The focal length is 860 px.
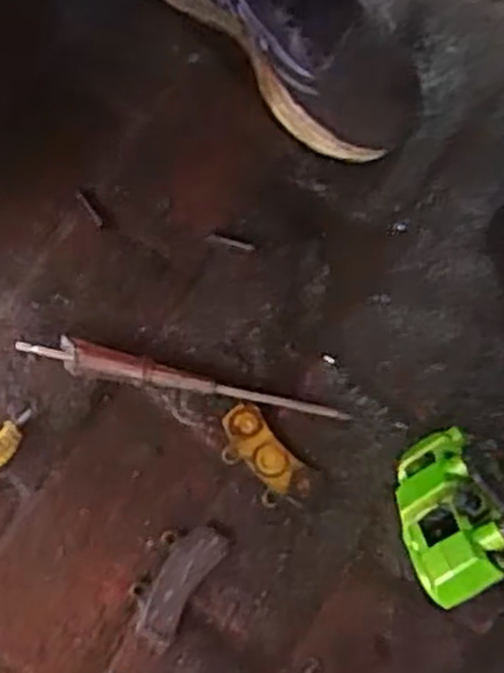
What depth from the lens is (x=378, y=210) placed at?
66.3 cm

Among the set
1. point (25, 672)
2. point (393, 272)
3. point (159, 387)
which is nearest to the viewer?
point (25, 672)

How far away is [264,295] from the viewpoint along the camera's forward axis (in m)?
0.619

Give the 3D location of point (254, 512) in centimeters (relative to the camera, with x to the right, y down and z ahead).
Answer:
(0.1, 11.9, 56.8)

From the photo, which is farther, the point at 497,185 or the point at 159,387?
the point at 497,185

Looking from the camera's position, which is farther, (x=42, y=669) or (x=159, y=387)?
(x=159, y=387)

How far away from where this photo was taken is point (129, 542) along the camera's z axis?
0.556 metres

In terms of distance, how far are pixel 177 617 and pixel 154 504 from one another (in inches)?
3.05

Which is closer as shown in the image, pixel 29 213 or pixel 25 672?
pixel 25 672

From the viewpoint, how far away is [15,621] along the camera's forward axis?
0.528 metres

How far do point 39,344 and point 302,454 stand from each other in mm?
197

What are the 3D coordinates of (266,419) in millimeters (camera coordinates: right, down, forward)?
(9, 58, 588)

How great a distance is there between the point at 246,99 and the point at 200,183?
0.248ft

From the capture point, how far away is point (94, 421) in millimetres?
583

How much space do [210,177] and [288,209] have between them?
63 mm

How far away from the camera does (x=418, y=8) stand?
714mm

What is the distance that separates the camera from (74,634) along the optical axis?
20.81 inches

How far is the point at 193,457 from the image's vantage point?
0.580 meters

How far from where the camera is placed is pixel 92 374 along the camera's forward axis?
1.888 ft

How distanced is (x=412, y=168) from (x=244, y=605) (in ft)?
1.133

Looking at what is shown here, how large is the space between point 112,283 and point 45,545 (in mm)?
190

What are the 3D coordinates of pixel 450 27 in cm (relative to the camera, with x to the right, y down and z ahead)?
(15.0, -23.3, 72.2)

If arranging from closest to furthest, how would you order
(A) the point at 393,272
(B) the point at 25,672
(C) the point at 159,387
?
1. (B) the point at 25,672
2. (C) the point at 159,387
3. (A) the point at 393,272
